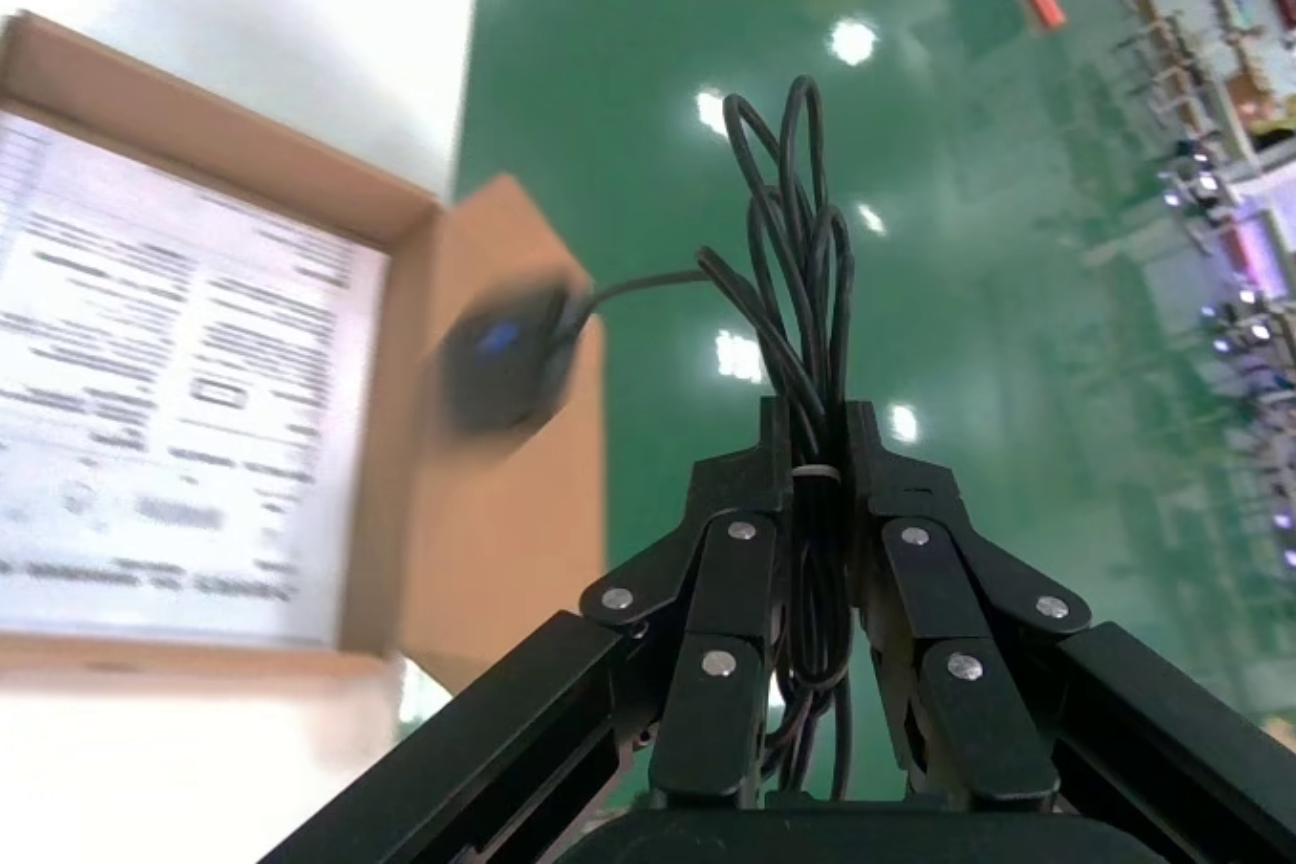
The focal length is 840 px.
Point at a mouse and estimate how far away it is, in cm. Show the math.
Pixel: (509, 346)
Edges: (506, 290), (525, 431)
Apparent span = √((525 − 506)² + (431 − 290)²) = 142 px
Physical span ≈ 8.1 cm
Distance from the camera = focal length × physical span / apparent span = 840 × 8.1 / 142 = 47.9 cm
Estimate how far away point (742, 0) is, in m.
2.250
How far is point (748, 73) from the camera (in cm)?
215.8
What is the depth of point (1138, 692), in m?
0.087
